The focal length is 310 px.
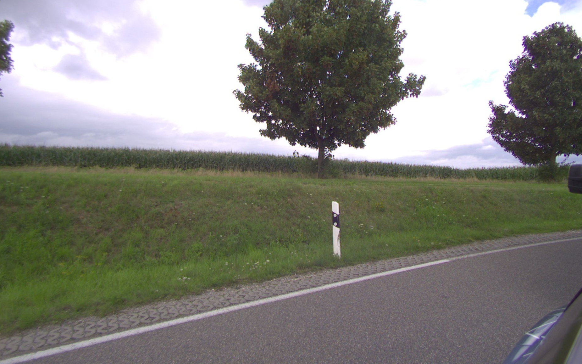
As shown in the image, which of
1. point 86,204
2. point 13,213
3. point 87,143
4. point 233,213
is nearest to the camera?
point 13,213

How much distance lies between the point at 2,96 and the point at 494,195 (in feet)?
66.8

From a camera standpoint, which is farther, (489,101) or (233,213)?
(489,101)

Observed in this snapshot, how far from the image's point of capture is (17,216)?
5.46m

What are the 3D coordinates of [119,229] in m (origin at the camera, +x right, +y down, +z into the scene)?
(-3.36, 0.90, 6.05)

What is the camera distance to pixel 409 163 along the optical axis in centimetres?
3397

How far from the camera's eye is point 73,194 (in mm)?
6371

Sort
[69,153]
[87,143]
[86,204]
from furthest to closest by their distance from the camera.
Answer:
1. [87,143]
2. [69,153]
3. [86,204]

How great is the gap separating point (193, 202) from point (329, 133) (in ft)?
33.6

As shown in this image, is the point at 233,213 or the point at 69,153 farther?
the point at 69,153

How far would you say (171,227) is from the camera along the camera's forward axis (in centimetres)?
649

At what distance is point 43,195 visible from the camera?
6.09 meters

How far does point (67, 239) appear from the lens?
5406 millimetres

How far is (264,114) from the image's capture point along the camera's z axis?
56.7ft

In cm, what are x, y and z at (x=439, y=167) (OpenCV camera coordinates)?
(1622, -155, 3450)

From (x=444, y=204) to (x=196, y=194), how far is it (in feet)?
26.9

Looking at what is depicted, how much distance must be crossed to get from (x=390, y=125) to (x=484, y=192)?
701 centimetres

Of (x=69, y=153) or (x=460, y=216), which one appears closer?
(x=460, y=216)

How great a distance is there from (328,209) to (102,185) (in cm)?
567

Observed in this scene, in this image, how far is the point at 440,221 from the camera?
9.46 m

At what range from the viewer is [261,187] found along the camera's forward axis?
8.72 meters

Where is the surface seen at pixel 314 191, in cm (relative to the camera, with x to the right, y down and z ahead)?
(70, 28, 947)

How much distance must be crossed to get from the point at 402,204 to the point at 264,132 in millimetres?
11389
